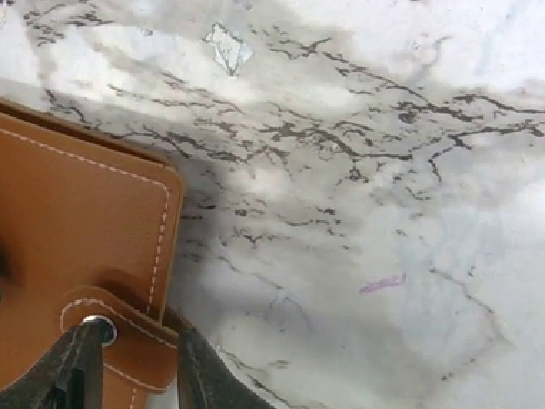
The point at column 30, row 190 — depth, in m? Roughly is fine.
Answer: Around 0.16 metres.
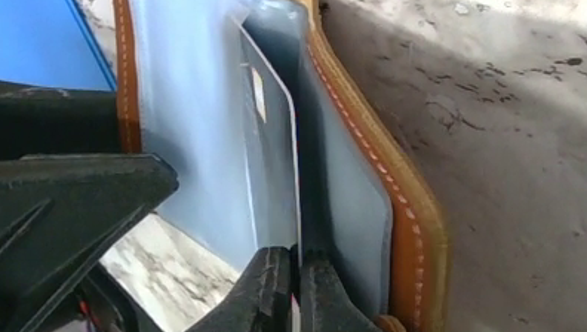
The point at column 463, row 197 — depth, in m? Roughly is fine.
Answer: Around 0.13 metres.
